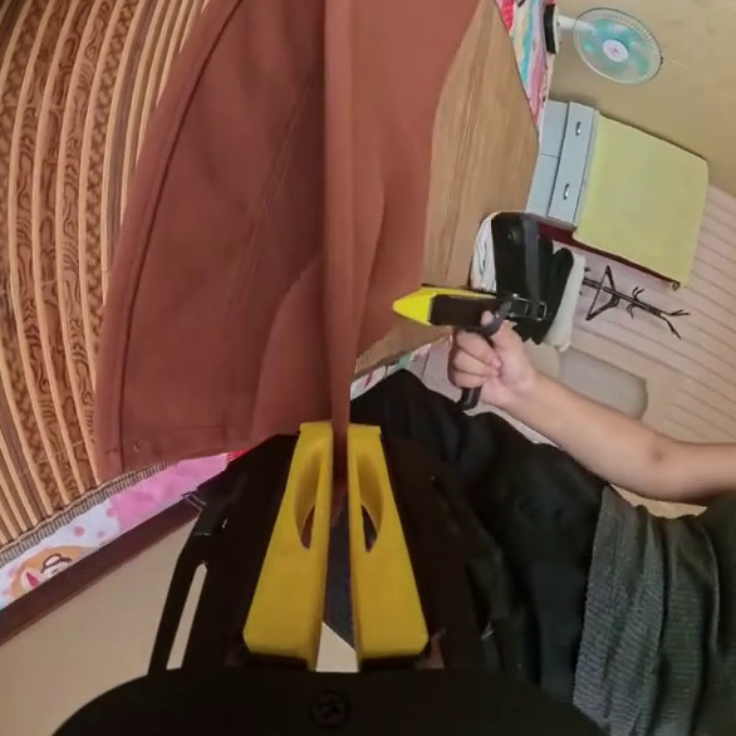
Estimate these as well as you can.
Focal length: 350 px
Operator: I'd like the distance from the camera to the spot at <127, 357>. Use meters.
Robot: 0.231 m
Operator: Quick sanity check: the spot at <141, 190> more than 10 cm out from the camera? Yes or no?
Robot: yes
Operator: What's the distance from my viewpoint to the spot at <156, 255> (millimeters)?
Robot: 220 mm
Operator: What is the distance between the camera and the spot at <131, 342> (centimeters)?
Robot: 23.0 cm
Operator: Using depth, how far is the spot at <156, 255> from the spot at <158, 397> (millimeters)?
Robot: 114 mm
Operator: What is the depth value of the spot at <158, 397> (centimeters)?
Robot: 25.9 cm
